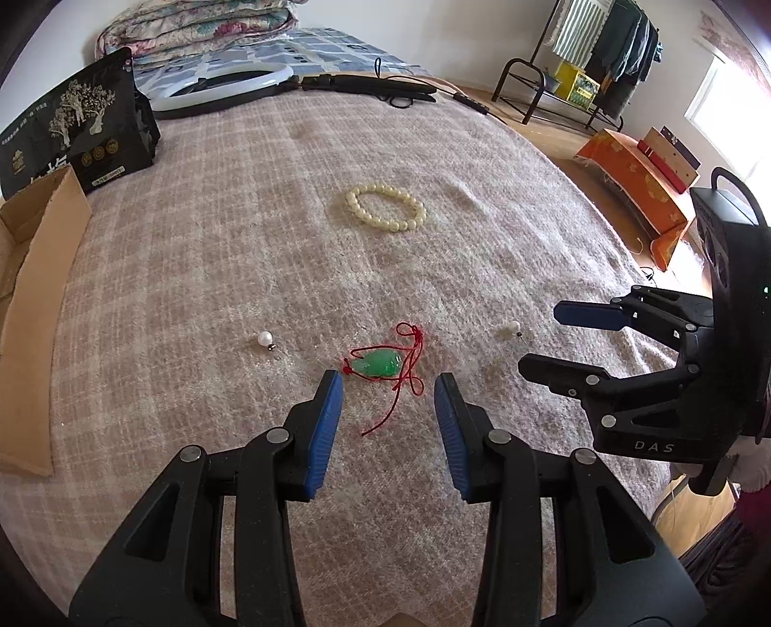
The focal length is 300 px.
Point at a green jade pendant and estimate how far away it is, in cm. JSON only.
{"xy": [381, 362], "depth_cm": 16.7}
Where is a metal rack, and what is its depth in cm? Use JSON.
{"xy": [539, 86], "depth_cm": 130.0}
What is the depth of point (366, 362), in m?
0.166
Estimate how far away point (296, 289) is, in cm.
18.1
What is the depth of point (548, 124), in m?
1.603
